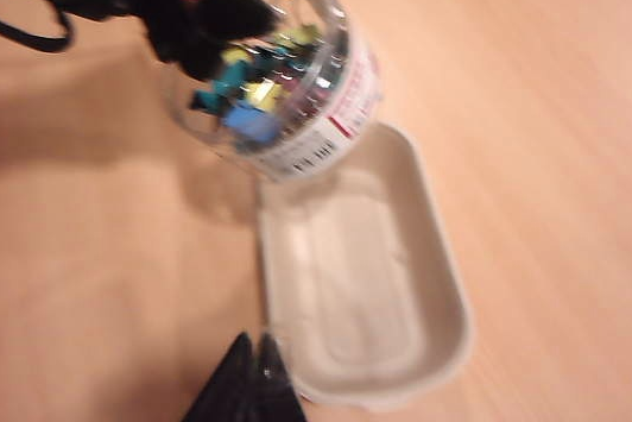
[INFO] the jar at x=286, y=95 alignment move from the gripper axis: left by 0.1 cm, down by 4.1 cm
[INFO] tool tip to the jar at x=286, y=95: 17.9 cm
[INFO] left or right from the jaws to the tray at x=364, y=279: right
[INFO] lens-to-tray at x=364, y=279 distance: 37.1 cm
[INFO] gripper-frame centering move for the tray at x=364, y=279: right by 4.9 cm, down by 19.7 cm
